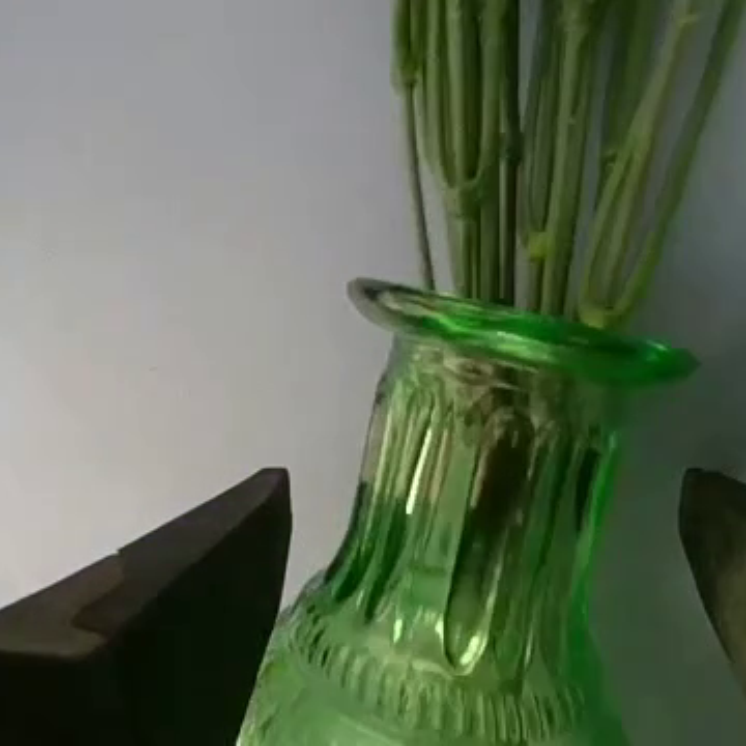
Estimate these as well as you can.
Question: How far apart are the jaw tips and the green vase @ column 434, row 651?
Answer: 3.0 centimetres

